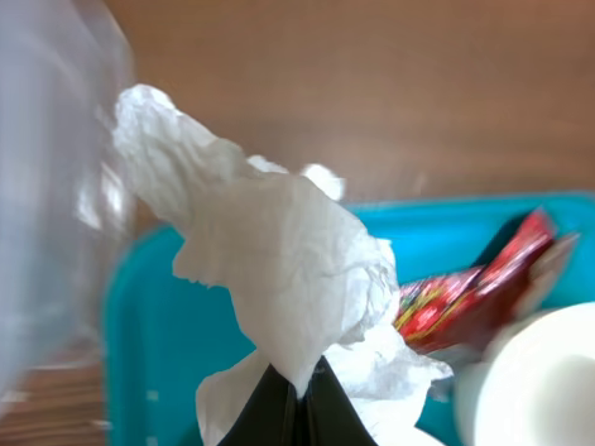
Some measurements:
The spot at (561, 303) — depth? No need to be exact.
10 in
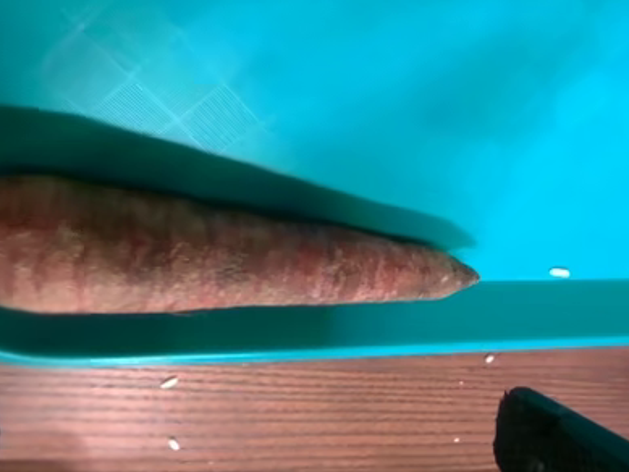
The spot at (122, 168) — depth? No need to be exact.
4 in
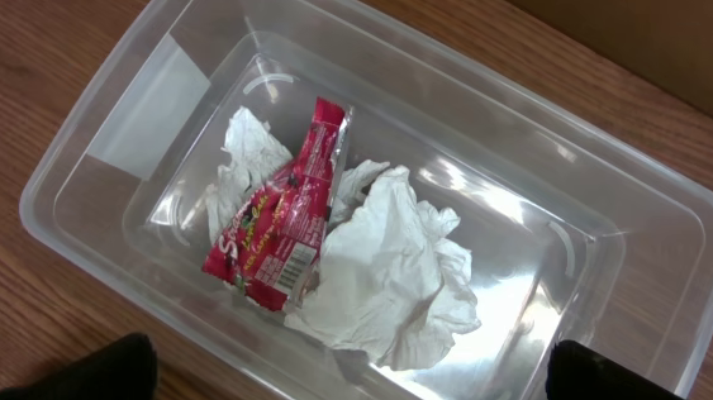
The spot at (10, 284) — depth? No need to be exact.
11 in
